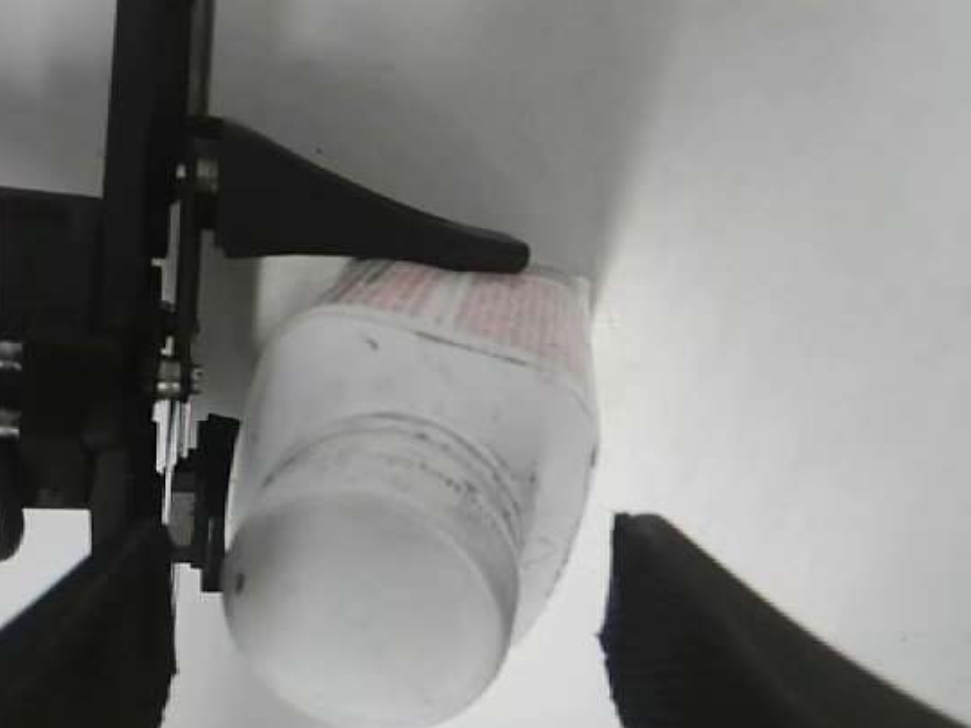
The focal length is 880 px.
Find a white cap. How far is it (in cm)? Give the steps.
Location: (369, 572)
Endpoints: (225, 575), (515, 575)
Size in pixels = 515 − 225 = 290 px
Real size ≈ 3.9 cm
Distance from the camera = focal length × real size ÷ size in pixels = 880 × 3.9 ÷ 290 = 11.8 cm
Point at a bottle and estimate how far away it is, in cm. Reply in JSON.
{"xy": [421, 437], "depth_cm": 12.2}
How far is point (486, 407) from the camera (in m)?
0.131
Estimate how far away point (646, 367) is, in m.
0.228
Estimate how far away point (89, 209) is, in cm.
16.5
